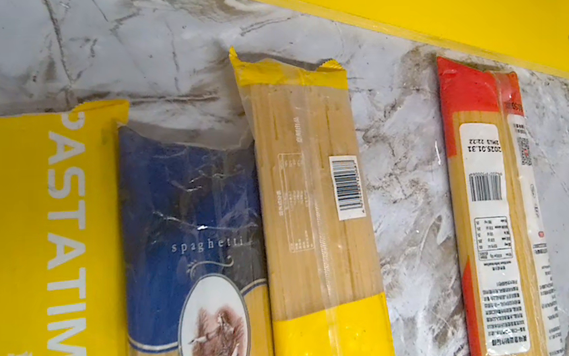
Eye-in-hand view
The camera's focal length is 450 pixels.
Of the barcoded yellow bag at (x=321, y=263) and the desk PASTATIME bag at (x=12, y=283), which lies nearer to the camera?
the desk PASTATIME bag
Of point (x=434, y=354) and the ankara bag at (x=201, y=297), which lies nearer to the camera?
the ankara bag at (x=201, y=297)
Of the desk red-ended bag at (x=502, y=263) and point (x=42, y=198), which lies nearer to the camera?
point (x=42, y=198)
